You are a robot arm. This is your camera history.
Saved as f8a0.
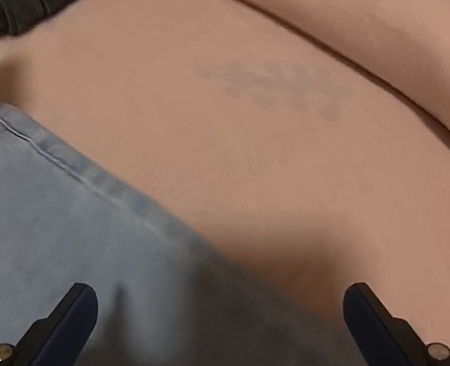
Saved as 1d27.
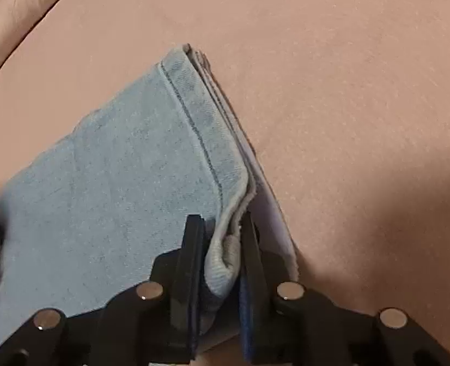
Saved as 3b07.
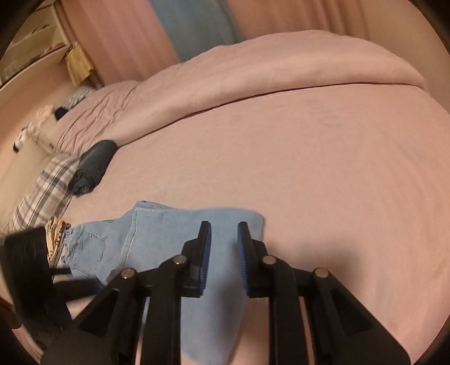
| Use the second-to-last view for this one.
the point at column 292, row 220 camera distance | 13 cm |
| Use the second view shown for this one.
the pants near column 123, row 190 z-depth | 17 cm |
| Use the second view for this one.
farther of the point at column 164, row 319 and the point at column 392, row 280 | the point at column 392, row 280 |
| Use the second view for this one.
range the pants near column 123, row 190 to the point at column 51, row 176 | 8 cm |
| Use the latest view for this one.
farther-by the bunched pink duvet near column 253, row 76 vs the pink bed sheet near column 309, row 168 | 15 cm |
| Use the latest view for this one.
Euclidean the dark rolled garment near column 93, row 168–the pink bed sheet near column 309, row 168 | 61 cm |
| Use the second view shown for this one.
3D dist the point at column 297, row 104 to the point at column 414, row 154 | 6 cm |
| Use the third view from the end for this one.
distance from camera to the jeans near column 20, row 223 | 13 cm |
